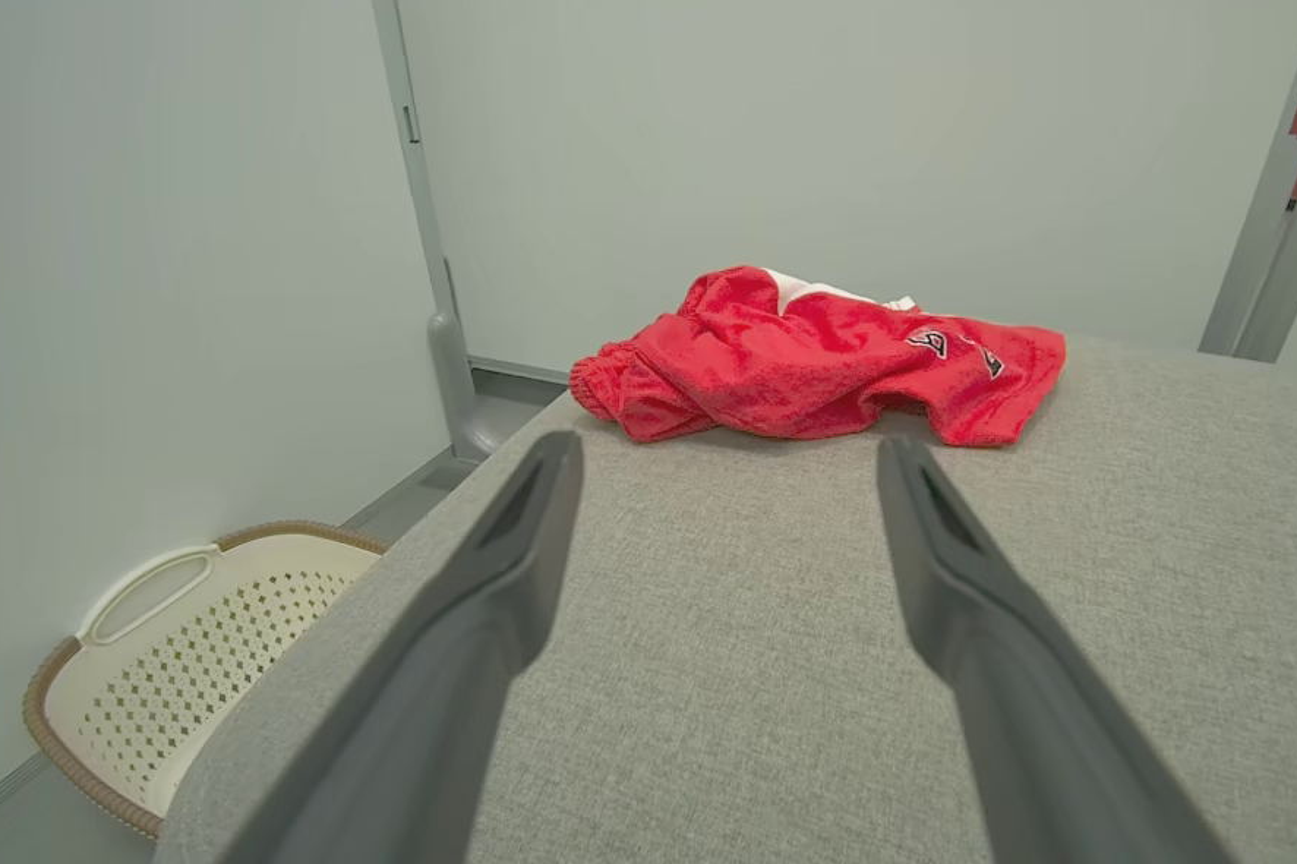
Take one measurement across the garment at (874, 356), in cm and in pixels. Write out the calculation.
Actual size ≈ 25.7 cm
Edge pixels: (599, 353), (1063, 359)
Apparent size = √((1063 − 599)² + (359 − 353)²) = 464 px
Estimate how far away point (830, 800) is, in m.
0.216
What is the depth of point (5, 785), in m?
0.486
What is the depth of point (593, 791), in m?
0.222
